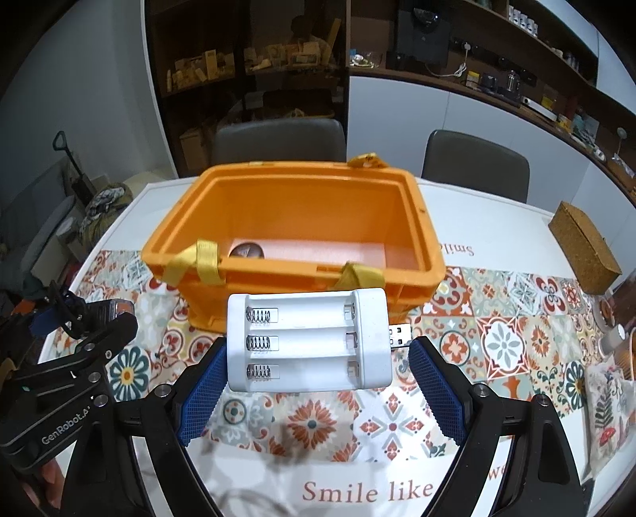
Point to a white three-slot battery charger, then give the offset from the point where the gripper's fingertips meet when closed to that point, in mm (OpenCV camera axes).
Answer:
(310, 342), offset (-6, -5, -20)

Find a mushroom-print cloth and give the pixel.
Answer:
[608, 410]

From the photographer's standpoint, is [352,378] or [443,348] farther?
[443,348]

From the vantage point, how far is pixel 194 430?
0.07m

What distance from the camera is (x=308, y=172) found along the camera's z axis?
307mm

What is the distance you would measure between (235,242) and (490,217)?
56.5 cm

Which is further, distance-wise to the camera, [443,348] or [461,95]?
[461,95]

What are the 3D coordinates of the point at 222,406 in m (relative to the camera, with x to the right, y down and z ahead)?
(-0.118, 0.157, 0.244)

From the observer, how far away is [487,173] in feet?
1.75

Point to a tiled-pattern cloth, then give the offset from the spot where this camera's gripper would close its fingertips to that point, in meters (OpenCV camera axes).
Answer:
(501, 342), offset (0.269, 0.066, 0.156)

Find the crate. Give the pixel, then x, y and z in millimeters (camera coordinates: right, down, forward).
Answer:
(413, 280), at (71, 5, 180)

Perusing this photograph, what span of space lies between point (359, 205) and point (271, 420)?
0.30 metres

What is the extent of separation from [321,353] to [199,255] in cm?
14.1

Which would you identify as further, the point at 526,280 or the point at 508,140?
the point at 508,140

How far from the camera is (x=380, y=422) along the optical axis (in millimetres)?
235

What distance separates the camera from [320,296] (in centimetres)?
11.5

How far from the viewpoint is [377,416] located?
0.24 meters

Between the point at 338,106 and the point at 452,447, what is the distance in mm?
1375

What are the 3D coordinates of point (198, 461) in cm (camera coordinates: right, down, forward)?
(-14.4, 21.9, 19.5)

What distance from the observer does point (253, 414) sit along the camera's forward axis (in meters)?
0.24

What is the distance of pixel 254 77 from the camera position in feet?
3.45

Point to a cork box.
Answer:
[584,247]
